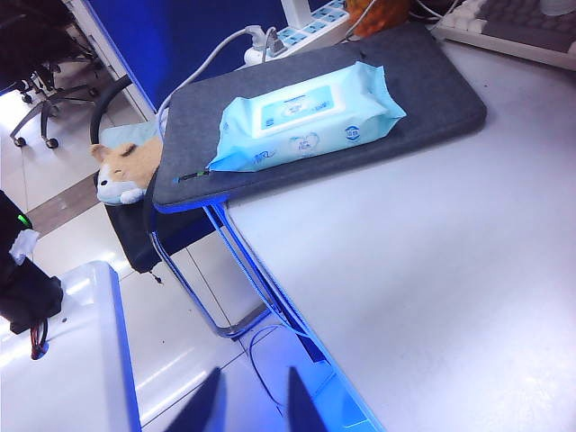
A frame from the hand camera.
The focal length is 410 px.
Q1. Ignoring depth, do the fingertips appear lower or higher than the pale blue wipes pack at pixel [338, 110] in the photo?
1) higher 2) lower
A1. 2

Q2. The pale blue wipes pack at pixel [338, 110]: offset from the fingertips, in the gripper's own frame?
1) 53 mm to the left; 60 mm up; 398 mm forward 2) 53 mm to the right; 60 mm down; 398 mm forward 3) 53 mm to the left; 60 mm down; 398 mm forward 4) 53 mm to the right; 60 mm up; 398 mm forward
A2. 2

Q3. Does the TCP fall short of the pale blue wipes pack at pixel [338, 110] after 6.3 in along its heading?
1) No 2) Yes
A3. 2

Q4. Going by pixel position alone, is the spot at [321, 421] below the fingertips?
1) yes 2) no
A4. 1

